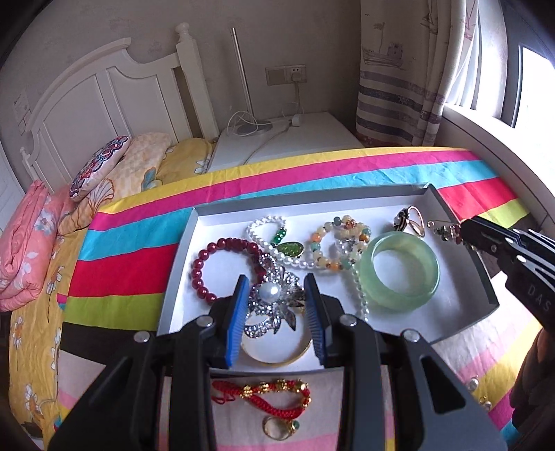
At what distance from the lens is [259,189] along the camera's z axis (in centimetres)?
28.8

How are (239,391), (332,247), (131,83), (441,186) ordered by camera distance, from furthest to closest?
(131,83) → (441,186) → (332,247) → (239,391)

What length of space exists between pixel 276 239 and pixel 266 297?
0.09 metres

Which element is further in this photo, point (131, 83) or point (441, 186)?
point (131, 83)

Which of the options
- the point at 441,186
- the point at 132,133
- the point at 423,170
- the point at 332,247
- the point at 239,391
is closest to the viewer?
the point at 239,391

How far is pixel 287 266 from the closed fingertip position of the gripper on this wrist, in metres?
0.06

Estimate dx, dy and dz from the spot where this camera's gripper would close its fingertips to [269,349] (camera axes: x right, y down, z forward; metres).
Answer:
(-0.005, 0.058, 0.016)

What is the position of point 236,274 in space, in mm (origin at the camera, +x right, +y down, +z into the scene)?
(-37, 44, 197)

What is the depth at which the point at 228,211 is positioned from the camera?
9.29 inches

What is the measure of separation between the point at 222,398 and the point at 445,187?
1.241ft

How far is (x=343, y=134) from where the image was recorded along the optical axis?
2.297 feet

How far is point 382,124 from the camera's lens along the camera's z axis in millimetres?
601

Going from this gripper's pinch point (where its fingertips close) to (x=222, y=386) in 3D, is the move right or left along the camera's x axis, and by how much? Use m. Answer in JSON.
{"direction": "left", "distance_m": 0.039}

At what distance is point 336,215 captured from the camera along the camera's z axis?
0.23m

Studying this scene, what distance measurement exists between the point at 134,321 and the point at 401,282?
10.54 inches

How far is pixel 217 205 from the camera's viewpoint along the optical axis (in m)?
0.23

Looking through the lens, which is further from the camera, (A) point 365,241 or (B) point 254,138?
(B) point 254,138

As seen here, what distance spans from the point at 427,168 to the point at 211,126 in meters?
0.86

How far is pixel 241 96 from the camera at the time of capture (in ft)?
2.64

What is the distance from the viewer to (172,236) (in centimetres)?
25.0

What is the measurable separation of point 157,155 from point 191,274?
2.482 ft

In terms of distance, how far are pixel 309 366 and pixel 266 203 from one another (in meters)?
0.17

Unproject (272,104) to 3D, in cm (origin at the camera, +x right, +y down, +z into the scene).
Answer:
(-1.9, -55.7, 84.7)

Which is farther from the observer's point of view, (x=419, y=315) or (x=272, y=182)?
(x=272, y=182)

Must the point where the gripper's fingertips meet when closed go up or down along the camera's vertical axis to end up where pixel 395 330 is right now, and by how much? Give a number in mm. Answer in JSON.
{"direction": "down", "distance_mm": 48}

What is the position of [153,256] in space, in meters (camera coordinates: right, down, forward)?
(-0.153, 0.034, 0.232)

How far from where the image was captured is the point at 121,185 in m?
0.58
